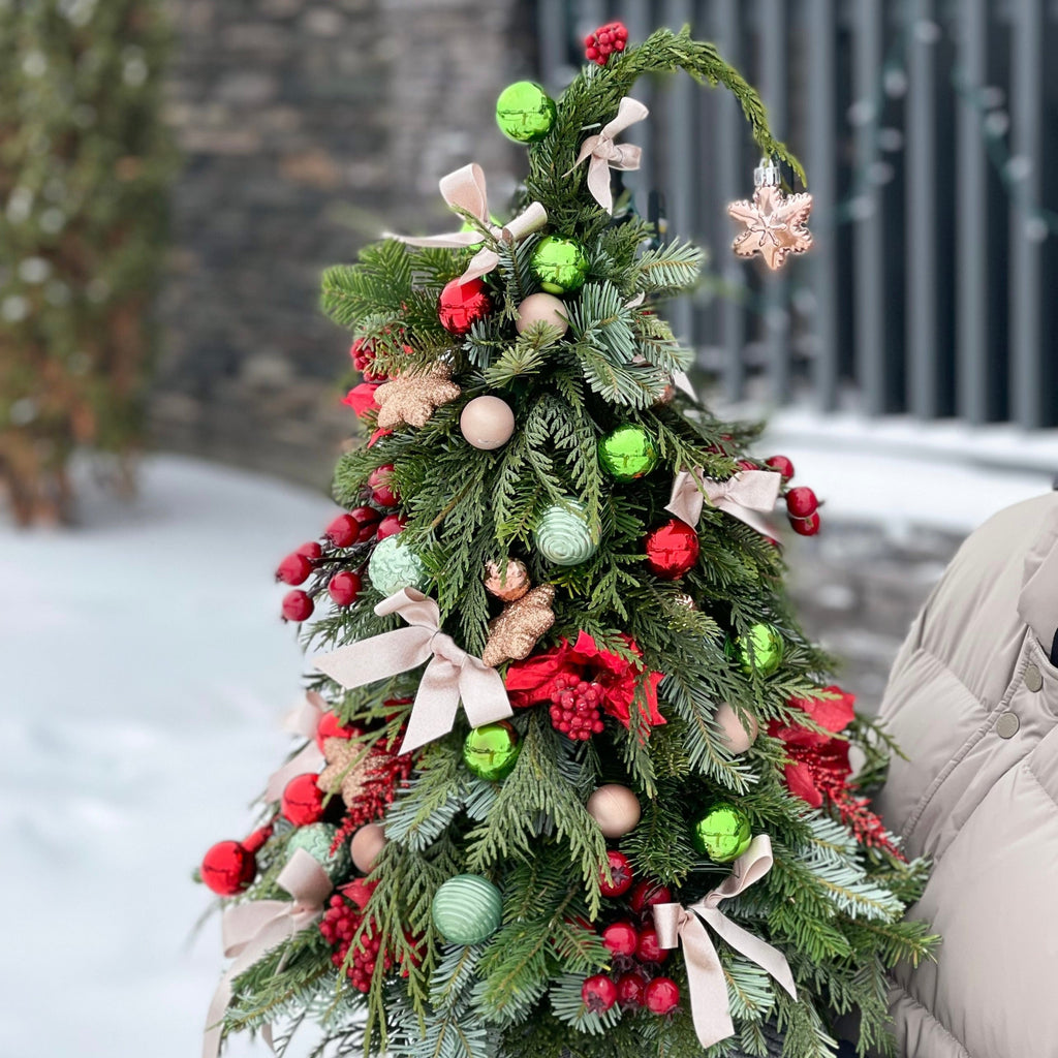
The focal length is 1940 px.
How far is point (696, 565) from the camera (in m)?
1.111
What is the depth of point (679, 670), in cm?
108.1
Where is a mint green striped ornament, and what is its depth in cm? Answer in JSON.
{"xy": [468, 909], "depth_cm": 105.7}
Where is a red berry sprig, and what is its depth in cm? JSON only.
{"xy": [577, 708], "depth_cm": 105.0}
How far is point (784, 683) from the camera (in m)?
1.113
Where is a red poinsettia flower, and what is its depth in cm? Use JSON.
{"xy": [589, 667], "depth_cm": 108.0}
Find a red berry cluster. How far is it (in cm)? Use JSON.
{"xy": [631, 946], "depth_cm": 106.0}
